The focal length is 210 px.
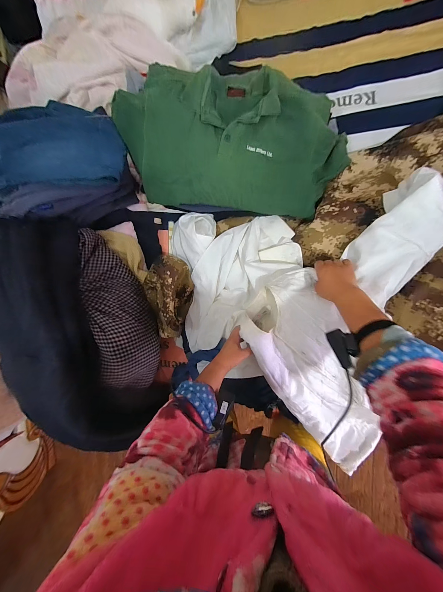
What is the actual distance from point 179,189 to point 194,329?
1.508 feet

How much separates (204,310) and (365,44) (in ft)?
3.327

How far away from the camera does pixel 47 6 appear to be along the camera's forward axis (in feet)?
2.339

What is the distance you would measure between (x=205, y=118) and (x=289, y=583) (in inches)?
32.47

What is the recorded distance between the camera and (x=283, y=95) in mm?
577

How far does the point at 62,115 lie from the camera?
2.002 ft

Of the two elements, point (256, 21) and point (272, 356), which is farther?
point (256, 21)

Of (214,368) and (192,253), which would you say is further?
(192,253)

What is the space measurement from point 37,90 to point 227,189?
27.60 inches

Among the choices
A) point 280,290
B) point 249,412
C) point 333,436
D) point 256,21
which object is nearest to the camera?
point 280,290

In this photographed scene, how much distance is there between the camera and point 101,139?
2.037ft

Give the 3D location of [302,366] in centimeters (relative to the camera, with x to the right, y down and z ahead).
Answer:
(21.5, 18.7, 56.3)

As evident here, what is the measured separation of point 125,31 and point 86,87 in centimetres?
18.8

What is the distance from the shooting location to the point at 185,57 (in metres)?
0.692

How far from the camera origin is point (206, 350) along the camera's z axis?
0.765 meters

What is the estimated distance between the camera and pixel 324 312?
1.751ft

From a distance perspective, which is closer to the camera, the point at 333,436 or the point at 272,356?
the point at 272,356

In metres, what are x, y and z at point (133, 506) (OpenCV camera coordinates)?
(-0.104, 0.246, 0.248)

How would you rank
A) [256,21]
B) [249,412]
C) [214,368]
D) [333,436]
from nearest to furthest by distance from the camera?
[214,368]
[333,436]
[256,21]
[249,412]

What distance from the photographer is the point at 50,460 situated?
63.60 inches

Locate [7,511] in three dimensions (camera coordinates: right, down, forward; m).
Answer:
(-1.332, 1.339, 1.321)

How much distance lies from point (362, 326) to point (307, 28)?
98.6 centimetres

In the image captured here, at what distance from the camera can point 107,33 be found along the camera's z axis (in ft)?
1.990
